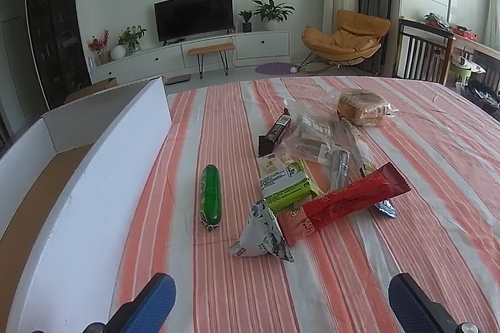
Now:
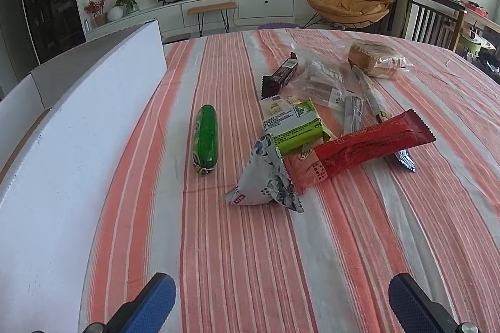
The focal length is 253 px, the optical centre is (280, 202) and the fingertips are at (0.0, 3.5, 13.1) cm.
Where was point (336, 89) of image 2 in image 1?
[325, 144]
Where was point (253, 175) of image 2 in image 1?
[251, 233]
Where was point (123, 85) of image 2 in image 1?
[135, 145]
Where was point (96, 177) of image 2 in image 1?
[116, 230]
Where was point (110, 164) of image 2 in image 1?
[126, 217]
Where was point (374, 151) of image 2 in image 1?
[355, 205]
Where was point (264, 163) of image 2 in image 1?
[260, 223]
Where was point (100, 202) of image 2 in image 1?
[119, 251]
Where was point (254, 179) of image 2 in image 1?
[252, 236]
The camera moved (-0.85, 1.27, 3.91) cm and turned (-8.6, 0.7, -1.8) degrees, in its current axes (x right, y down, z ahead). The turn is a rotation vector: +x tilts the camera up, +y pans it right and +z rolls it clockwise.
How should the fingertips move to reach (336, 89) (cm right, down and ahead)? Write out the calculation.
Match in image 1: (325, 144)
Lens distortion: too large to triangulate
Estimated depth ≈ 28.9 cm
Right of the camera ≈ 7.1 cm
Down from the camera ≈ -14.1 cm
From the fingertips = (right, down, depth) - fingertips = (7.1, -14.1, 28.9) - (0.0, 3.5, 13.1) = (7.1, -17.6, 15.8) cm
Between the fingers? no
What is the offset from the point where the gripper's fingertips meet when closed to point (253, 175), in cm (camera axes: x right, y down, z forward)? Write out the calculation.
Match in image 1: (251, 233)
Lens distortion: small
With the camera's turn undone = (251, 233) rotated by (8.6, -0.7, 1.8) degrees = (248, 194)
Disparity in y = 194 - 175 = 19 px
Pixels from centre = 194 - 202 = -8 px
Depth = (focal length · move down - pixels from centre · move ahead) / disparity = (253 · 1.27 - (-8) · 3.91) / 19 = (321.31 - (-31.28)) / 19 = 352.59 / 19 = 18.6 cm
Right of the camera = (x - centre x) · depth / focal length = (253 - 280) · 18.6 / 253 = -2.0 cm
Down from the camera = (y - centre y) · depth / focal length = (175 - 202) · 18.6 / 253 = -2.0 cm
From the fingertips = (right, down, depth) - fingertips = (-2.0, -2.0, 18.6) - (0.0, 3.5, 13.1) = (-2.0, -5.5, 5.5) cm
Between the fingers? no
